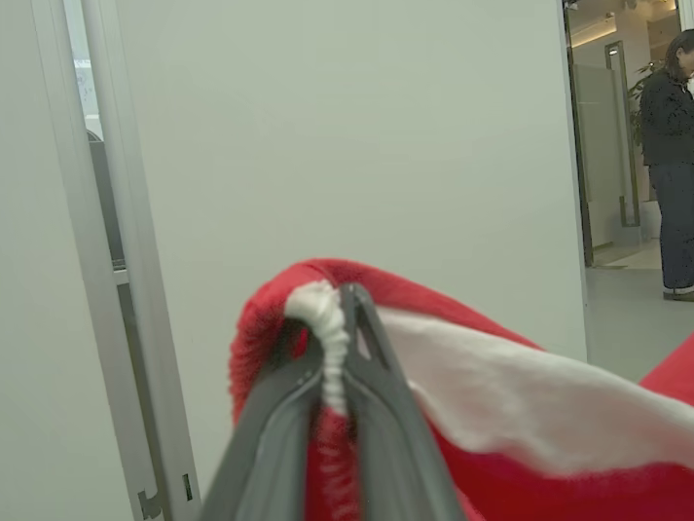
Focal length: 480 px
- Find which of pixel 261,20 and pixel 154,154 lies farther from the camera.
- Pixel 261,20.
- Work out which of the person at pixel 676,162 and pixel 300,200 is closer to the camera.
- Pixel 300,200.
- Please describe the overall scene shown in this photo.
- A grey gripper holds a piece of red and white fabric in front of a large, plain pale panel. A gap between pale vertical frames is visible on the left. On the right, an opening shows another area where someone in dark clothing is standing.
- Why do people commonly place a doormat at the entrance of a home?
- A doormat allows people to wipe dirt and moisture off their shoes before entering.
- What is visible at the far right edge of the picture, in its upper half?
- A standing person
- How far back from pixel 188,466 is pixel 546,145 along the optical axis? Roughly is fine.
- Approx. 458 mm.
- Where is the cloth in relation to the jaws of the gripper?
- The cloth is held between the jaws of the gripper.
